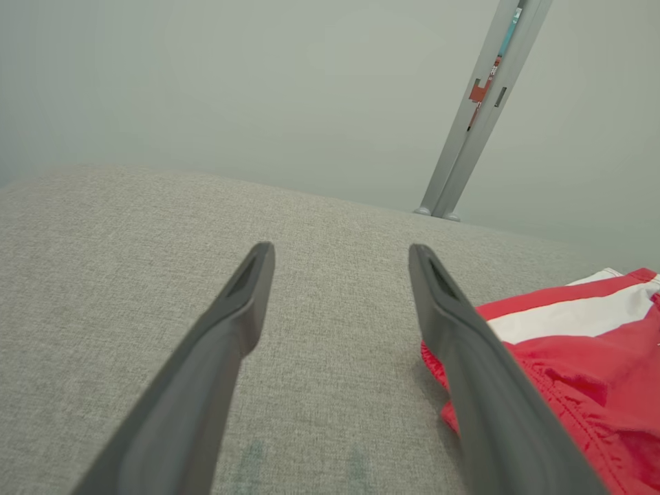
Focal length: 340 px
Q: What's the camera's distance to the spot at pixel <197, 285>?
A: ~23.0 centimetres.
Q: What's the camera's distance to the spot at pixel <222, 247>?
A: ~26.8 centimetres.
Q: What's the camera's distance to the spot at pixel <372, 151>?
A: ~65.2 centimetres.
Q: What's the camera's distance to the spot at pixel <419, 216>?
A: ~40.7 centimetres.
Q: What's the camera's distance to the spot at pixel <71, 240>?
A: ~24.8 centimetres.
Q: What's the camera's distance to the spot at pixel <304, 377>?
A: ~19.1 centimetres.
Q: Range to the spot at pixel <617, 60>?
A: ~54.0 centimetres.
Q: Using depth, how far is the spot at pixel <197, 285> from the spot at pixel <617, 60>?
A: ~74.2 centimetres.
